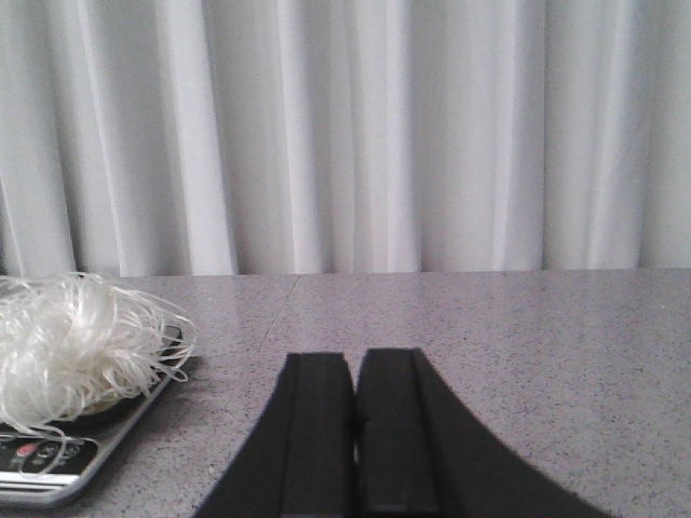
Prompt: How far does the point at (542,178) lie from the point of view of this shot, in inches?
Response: 27.4 inches

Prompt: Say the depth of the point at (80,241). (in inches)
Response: 31.1 inches

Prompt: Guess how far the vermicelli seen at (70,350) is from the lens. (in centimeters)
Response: 34.4 centimeters

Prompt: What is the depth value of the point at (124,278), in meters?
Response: 0.752 meters

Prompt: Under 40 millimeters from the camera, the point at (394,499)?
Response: No

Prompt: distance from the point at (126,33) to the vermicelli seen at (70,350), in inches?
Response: 19.9 inches

